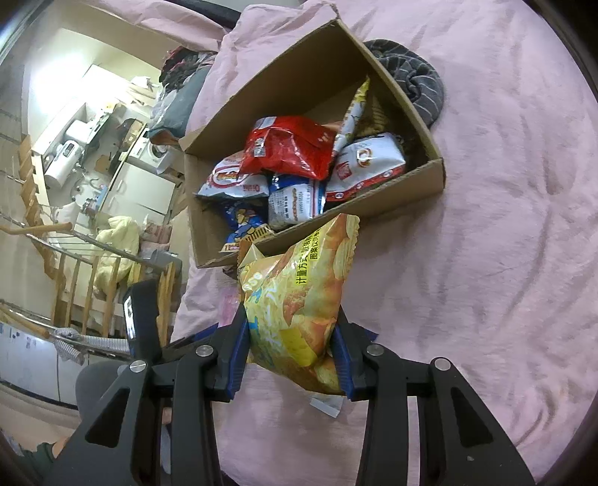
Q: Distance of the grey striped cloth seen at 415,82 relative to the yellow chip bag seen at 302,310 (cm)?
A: 28 centimeters or so.
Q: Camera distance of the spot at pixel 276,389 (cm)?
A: The spot at pixel 276,389 sits about 23 centimeters away.
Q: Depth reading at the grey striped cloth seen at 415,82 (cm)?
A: Depth: 18 centimeters.
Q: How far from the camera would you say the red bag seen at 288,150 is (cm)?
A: It's 21 centimeters away.
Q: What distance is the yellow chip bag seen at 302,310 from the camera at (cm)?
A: The depth is 9 centimeters.
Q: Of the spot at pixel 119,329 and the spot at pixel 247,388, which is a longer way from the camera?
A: It's the spot at pixel 119,329.
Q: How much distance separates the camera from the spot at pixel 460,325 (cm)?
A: Approximately 14 centimeters.
